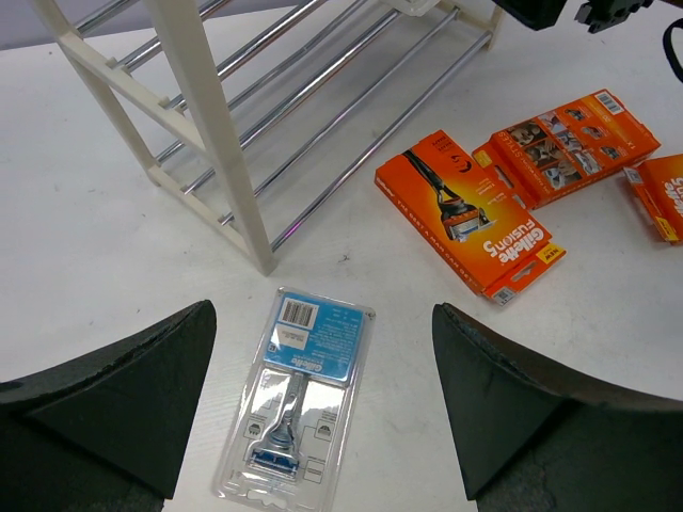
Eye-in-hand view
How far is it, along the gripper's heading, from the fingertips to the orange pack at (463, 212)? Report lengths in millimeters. approx. 240 mm
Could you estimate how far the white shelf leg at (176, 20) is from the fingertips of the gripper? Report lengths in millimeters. approx. 136 mm
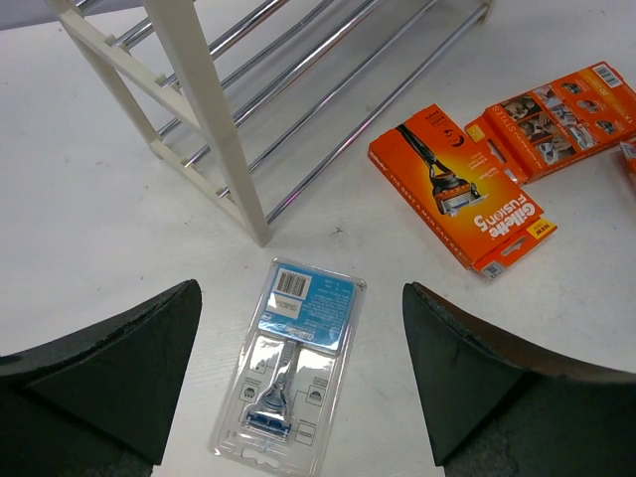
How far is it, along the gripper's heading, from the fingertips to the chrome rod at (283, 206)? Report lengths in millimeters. approx. 226 mm
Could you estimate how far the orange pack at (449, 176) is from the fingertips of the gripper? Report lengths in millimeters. approx. 324 mm
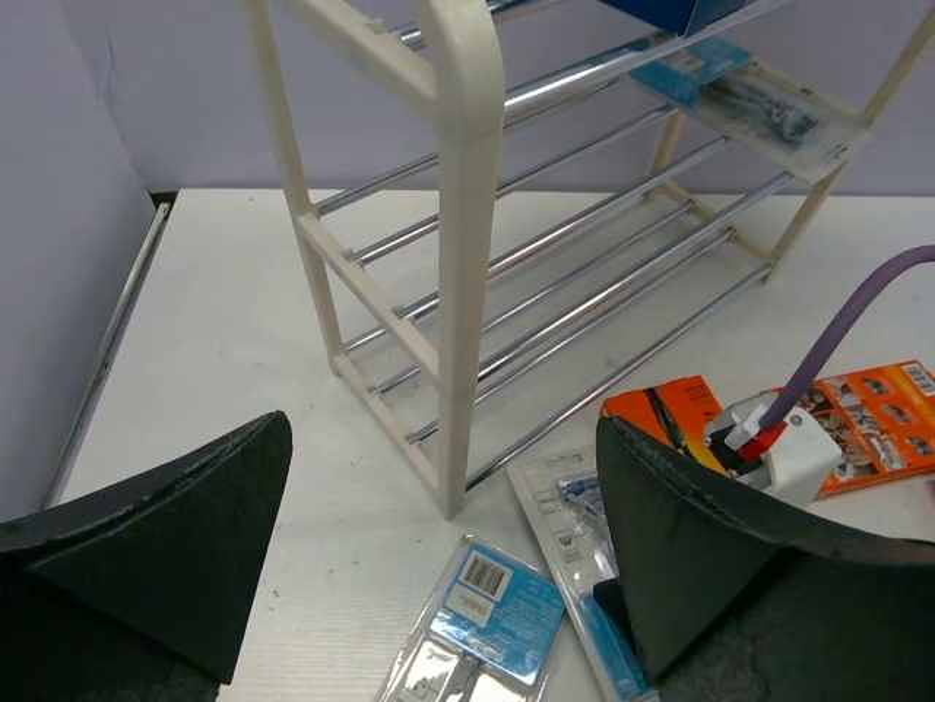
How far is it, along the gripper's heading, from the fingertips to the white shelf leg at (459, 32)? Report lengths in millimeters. approx. 94 mm
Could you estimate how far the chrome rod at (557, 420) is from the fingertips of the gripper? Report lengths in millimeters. approx. 383 mm
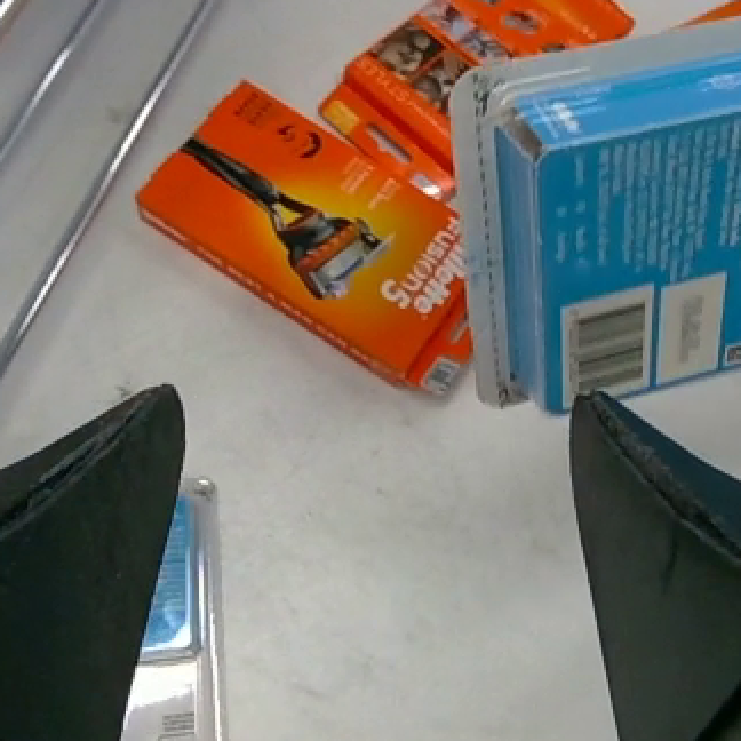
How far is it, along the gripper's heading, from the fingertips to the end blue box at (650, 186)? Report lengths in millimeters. approx. 66 mm
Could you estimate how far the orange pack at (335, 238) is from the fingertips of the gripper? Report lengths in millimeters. approx. 343 mm
